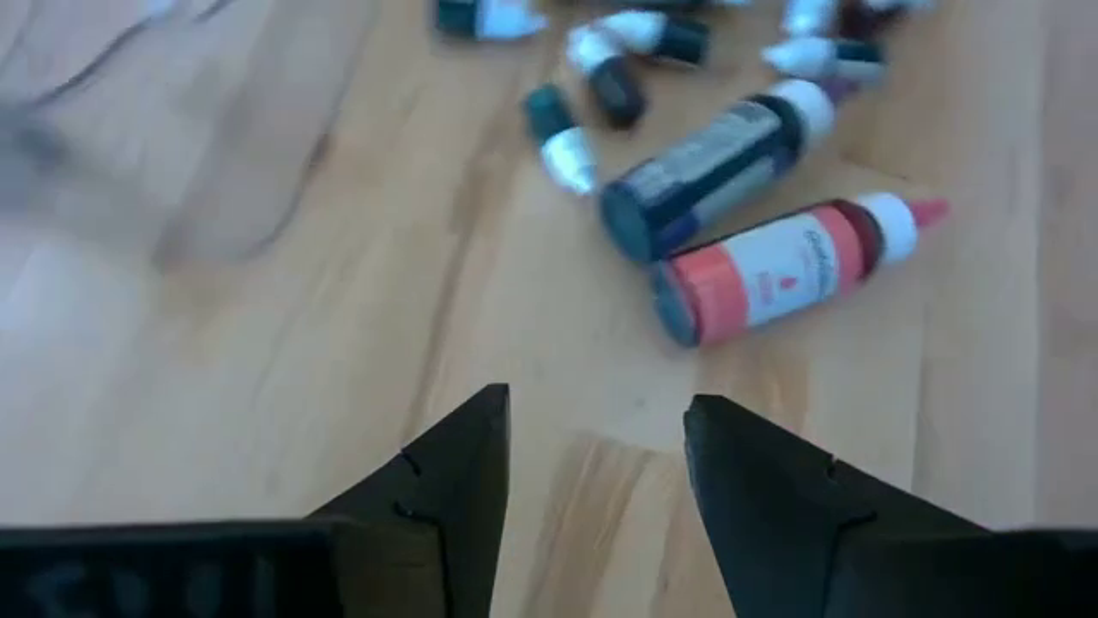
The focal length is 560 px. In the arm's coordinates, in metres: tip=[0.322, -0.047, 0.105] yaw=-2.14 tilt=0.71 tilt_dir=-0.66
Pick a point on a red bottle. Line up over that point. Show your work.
Red bottle: pixel (781, 272)
Spot straight below the gripper: (562, 463)
Gap right in the image ~ 0.073 m
Gap up in the image ~ 0.060 m
Image right, in the arm's axes = (cos(yaw), sin(yaw)) = (cos(-2.14), sin(-2.14)) = (-0.539, -0.842)
Image up, in the arm's axes = (-sin(yaw), cos(yaw)) = (0.842, -0.539)
Move = gap right * image right + gap up * image up = 0.073 * (-0.539, -0.842) + 0.060 * (0.842, -0.539) = (0.011, -0.094) m
Goal = tip + move = (0.322, -0.047) + (0.011, -0.094) = (0.333, -0.141) m
Distance to move = sqrt(0.011**2 + (-0.094)**2) = 0.095 m
Lined up before the move (within 0.02 m)? 0.095 >= 0.02, so no
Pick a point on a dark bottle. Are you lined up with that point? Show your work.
Dark bottle: pixel (712, 172)
Spot straight below the gripper: (562, 463)
Gap right in the image ~ 0.052 m
Gap up in the image ~ 0.097 m
Image right, in the arm's axes = (cos(yaw), sin(yaw)) = (cos(-2.14), sin(-2.14)) = (-0.539, -0.842)
Image up, in the arm's axes = (-sin(yaw), cos(yaw)) = (0.842, -0.539)
Move = gap right * image right + gap up * image up = 0.052 * (-0.539, -0.842) + 0.097 * (0.842, -0.539) = (0.054, -0.096) m
Goal = tip + move = (0.322, -0.047) + (0.054, -0.096) = (0.376, -0.143) m
Distance to move = sqrt(0.054**2 + (-0.096)**2) = 0.110 m
Lined up (within 0.02 m)? 0.110 >= 0.02, so no
